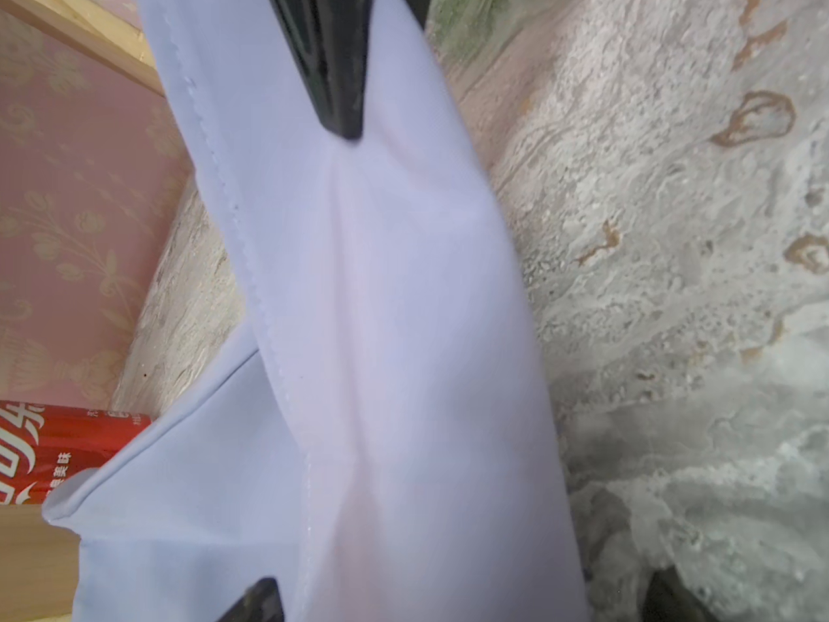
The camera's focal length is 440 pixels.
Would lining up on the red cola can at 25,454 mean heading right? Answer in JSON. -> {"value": false}
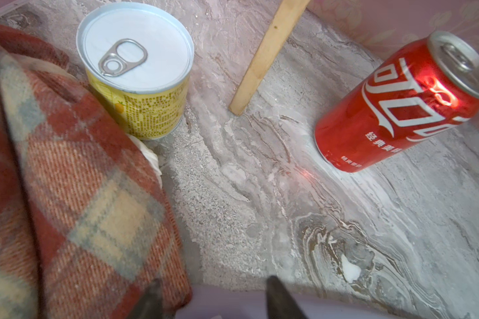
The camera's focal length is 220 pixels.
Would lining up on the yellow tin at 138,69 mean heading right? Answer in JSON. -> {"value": false}
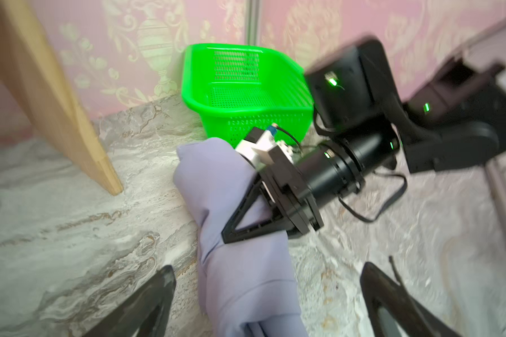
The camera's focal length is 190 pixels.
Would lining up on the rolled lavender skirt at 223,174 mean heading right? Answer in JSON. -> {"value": false}
